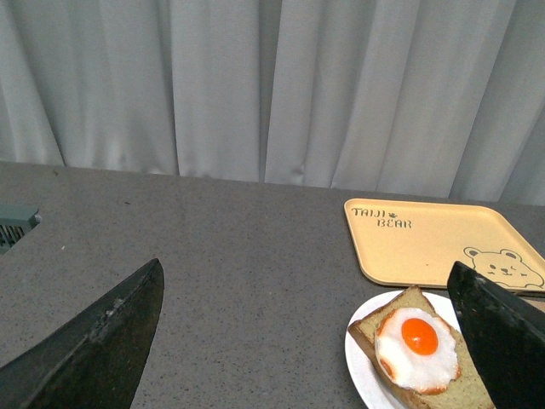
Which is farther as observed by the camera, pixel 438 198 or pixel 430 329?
pixel 438 198

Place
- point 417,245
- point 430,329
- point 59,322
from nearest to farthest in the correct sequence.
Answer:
point 430,329 → point 59,322 → point 417,245

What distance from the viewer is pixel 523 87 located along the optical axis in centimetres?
60.3

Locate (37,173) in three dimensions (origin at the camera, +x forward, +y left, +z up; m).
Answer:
(0.712, 0.497, 0.076)

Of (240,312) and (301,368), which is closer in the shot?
(301,368)

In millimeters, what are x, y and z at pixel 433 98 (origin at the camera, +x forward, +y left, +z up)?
(611, -291, 201)

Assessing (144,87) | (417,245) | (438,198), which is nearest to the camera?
(417,245)

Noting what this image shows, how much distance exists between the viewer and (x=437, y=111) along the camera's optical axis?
2.042ft

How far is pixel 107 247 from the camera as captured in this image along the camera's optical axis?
20.77 inches

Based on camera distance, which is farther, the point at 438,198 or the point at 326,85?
the point at 438,198

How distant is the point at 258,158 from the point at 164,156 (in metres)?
0.202

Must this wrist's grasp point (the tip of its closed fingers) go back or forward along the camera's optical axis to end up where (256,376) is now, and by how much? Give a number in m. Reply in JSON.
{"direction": "forward", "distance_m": 0.261}

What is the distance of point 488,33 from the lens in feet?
1.796

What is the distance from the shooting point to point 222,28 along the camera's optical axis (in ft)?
1.842

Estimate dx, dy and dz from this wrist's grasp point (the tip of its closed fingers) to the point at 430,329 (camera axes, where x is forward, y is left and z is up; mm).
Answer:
(257, -158, -109)

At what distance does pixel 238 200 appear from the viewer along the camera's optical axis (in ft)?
2.187

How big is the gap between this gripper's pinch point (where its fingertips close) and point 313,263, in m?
0.431

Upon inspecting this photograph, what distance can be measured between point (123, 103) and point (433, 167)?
619 mm

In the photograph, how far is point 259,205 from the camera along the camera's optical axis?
2.143ft

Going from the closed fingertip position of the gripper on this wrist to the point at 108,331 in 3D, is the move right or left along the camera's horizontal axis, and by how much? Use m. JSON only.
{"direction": "left", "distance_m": 0.044}

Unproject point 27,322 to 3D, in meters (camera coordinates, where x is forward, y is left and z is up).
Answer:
(0.403, 0.293, -0.135)

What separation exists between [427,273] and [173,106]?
0.544m

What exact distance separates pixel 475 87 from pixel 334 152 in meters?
0.271

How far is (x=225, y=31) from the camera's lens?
0.564 metres

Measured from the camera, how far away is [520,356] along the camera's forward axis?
7.3 centimetres

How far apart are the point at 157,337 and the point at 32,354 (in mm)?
365
